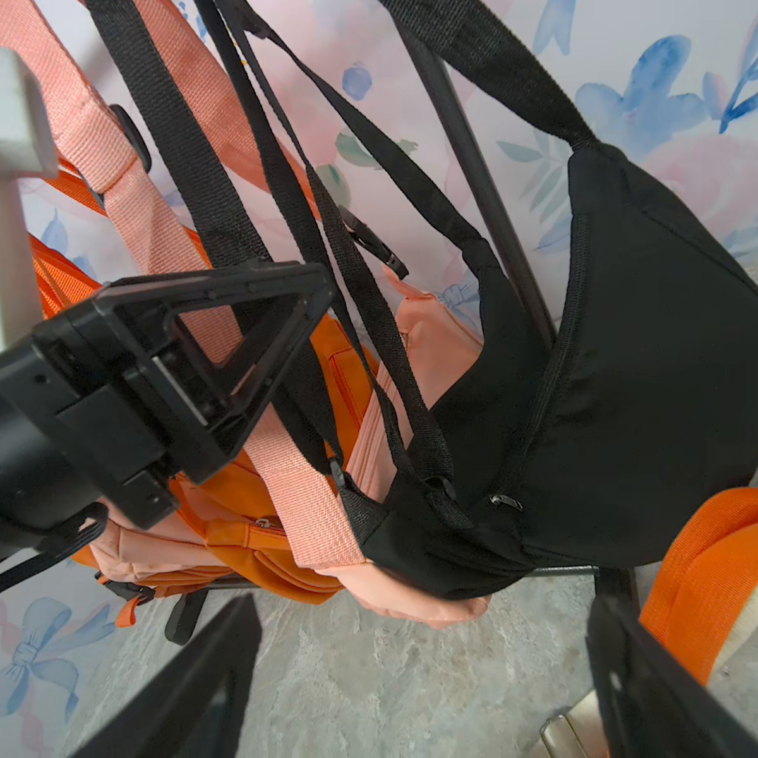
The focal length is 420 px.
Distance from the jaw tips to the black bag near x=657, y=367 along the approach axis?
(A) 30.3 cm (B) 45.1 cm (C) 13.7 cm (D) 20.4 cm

D

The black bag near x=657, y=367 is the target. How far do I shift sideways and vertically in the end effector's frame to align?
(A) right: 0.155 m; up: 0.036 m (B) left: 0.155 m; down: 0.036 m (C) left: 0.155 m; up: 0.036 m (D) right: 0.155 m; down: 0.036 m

D

